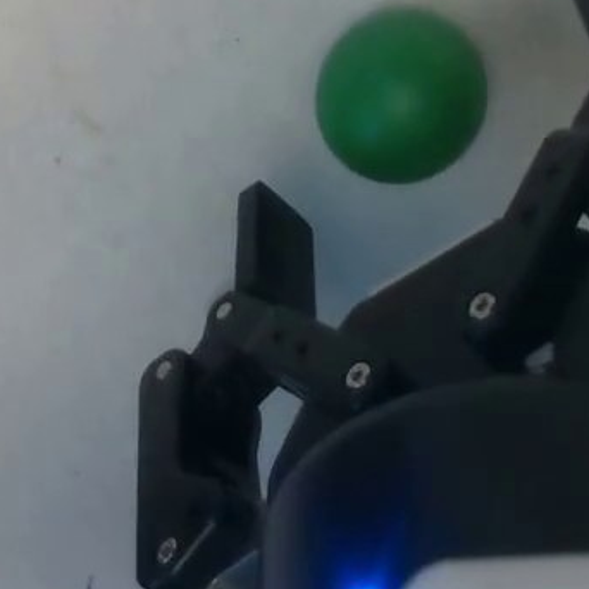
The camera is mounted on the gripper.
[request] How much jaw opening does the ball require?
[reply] 1.7 inches
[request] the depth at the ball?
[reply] 9.9 inches
